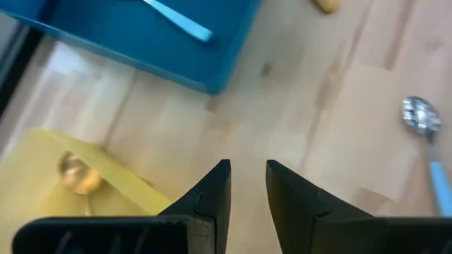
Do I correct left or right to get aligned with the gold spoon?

Left.

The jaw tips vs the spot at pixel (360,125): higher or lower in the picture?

Lower.

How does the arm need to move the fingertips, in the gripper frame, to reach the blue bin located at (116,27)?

14.6 cm left, 7.7 cm up, 20.4 cm forward.

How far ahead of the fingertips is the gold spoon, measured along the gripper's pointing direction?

Approx. 9.9 cm.

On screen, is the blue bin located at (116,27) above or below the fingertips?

Above.

